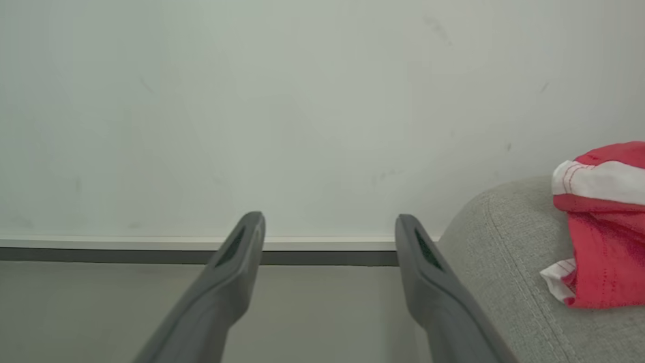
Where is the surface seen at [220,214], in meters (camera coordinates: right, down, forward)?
(-0.196, 0.064, 0.639)

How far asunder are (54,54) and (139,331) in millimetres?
469

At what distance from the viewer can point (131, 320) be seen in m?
0.592

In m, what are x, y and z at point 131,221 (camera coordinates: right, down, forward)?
(-0.383, 0.080, 0.667)

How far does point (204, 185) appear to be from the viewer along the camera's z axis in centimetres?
60.8

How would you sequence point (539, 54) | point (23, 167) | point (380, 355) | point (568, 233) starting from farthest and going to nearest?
point (23, 167), point (380, 355), point (539, 54), point (568, 233)

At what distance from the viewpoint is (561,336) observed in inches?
6.64

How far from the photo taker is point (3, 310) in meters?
0.627

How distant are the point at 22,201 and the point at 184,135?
0.411 m

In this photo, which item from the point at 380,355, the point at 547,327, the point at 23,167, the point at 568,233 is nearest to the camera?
the point at 547,327

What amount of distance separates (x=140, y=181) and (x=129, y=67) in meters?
0.207

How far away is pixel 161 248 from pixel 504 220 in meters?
0.642

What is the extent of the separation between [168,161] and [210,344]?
0.580 metres

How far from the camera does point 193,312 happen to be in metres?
0.071

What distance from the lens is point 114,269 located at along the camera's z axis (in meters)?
0.708

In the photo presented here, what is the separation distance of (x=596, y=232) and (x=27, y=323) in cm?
86.5

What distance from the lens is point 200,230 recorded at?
2.182ft

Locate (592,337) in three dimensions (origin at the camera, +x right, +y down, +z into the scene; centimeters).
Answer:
(14.2, 8.1, 15.8)

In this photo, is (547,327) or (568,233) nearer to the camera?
(547,327)

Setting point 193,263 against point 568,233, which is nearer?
point 568,233

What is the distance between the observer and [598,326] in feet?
0.527

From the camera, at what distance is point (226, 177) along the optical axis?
596 mm

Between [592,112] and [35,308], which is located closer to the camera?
[592,112]
